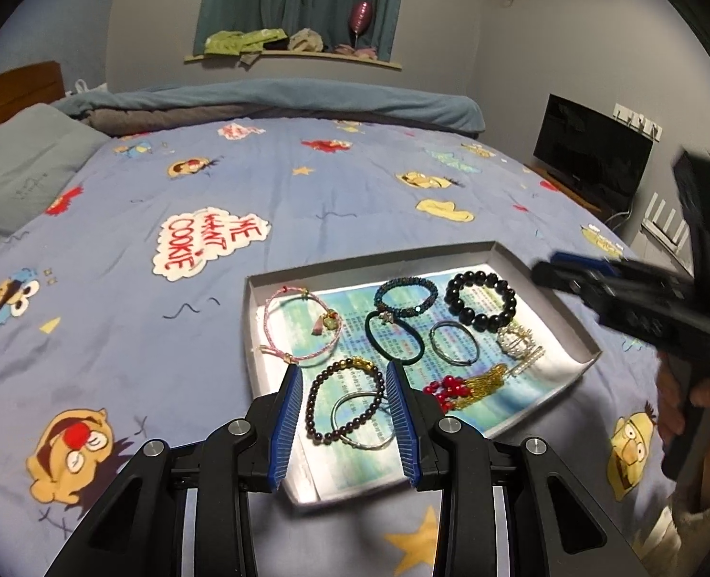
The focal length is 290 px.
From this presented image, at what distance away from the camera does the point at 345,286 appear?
289mm

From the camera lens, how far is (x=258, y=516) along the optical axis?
128 mm

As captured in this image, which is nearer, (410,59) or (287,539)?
(287,539)

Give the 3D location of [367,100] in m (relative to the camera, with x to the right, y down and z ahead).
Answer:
(0.055, -0.743, 0.991)

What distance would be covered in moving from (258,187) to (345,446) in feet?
1.384

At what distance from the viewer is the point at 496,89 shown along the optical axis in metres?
1.720

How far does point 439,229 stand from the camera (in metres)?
0.409

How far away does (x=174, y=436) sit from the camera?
15.4cm

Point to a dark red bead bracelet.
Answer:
(344, 400)

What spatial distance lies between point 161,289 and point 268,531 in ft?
0.801

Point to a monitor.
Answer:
[589,150]

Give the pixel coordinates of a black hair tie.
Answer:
(393, 338)

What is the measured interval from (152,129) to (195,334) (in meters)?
0.980

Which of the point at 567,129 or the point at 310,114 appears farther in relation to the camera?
the point at 567,129

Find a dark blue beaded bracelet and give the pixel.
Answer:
(405,290)

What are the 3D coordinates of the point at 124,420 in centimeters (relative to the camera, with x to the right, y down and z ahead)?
(-17.4, 9.8, 15.4)

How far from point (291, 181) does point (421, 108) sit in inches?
34.41

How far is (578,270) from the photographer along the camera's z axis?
14.7 centimetres

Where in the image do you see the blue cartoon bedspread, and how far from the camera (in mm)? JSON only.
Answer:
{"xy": [203, 198], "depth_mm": 408}

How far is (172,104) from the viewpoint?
0.749m

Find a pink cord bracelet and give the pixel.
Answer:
(303, 330)

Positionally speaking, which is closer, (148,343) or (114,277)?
(148,343)

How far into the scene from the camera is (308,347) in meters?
0.232
